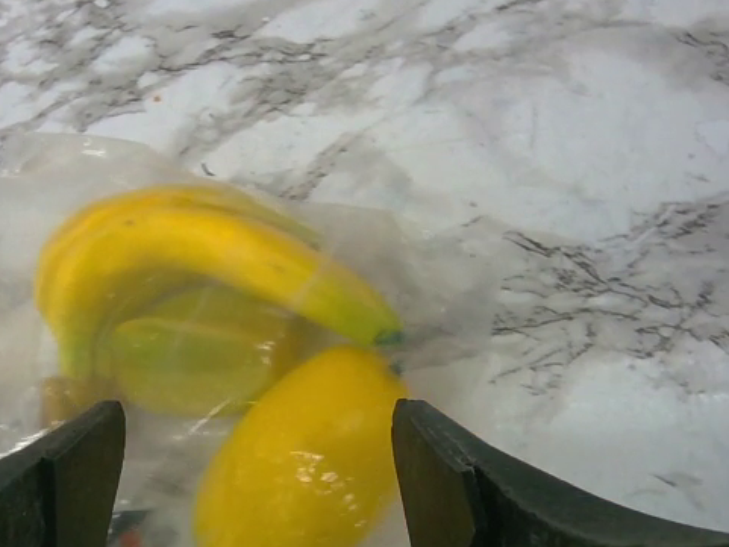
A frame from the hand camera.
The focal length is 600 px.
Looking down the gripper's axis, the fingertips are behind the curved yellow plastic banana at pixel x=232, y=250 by 9.0 centimetres.
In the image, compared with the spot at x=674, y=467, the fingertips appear higher.
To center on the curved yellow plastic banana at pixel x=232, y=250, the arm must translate left.
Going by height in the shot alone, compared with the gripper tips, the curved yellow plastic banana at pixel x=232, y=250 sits higher.
